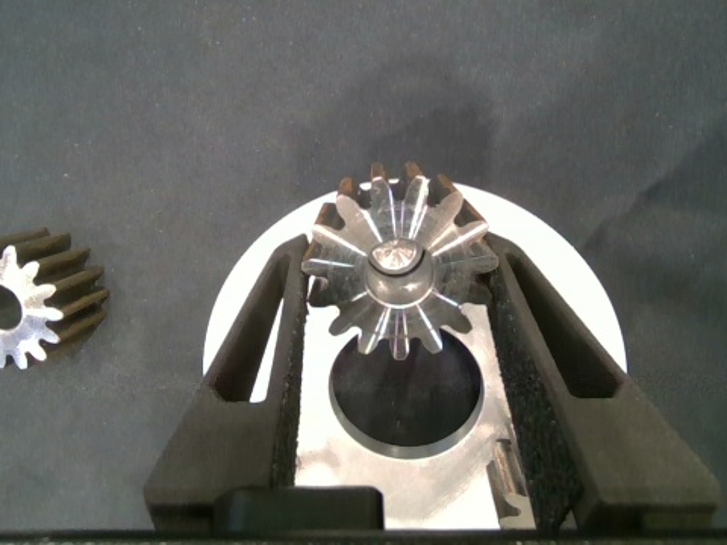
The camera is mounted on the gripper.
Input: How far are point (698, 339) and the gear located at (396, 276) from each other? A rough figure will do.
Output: 11 cm
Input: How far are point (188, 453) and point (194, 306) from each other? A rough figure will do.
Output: 11 cm
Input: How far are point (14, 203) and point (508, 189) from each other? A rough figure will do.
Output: 17 cm
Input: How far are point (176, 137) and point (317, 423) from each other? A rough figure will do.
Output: 11 cm
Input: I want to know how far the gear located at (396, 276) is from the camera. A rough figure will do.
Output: 11 cm
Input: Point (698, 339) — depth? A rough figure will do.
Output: 16 cm
